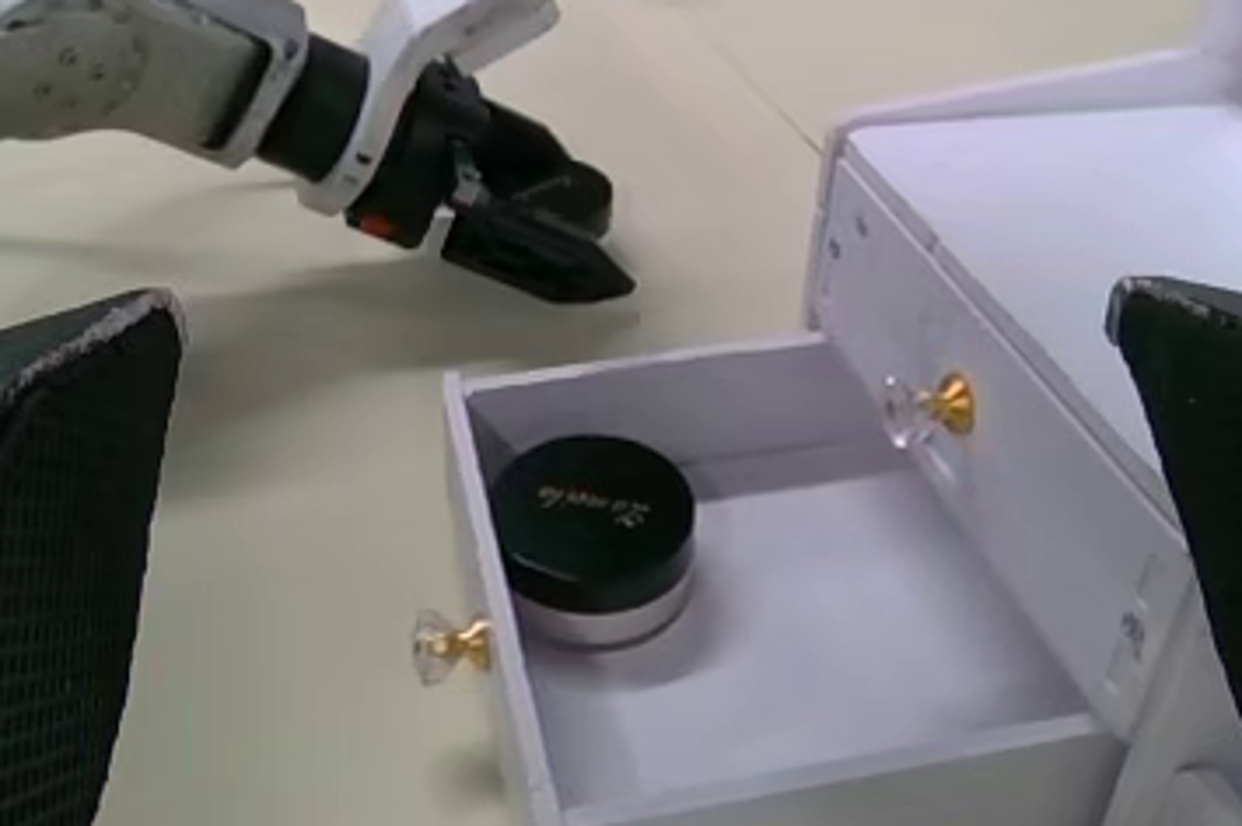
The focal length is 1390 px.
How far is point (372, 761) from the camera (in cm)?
31.8
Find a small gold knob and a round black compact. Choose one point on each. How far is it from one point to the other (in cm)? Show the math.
Small gold knob: pixel (446, 645), depth ~ 30.9 cm
Round black compact: pixel (593, 512), depth ~ 34.3 cm
Difference in the image plane ~ 4.1 cm
Depth difference = 34.3 - 30.9 = 3.4 cm
Total distance = sqrt(difference in the image plane**2 + depth difference**2) = sqrt(4.1**2 + 3.4**2) = 5.3 cm
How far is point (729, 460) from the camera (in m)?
0.39
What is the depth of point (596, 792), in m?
0.31
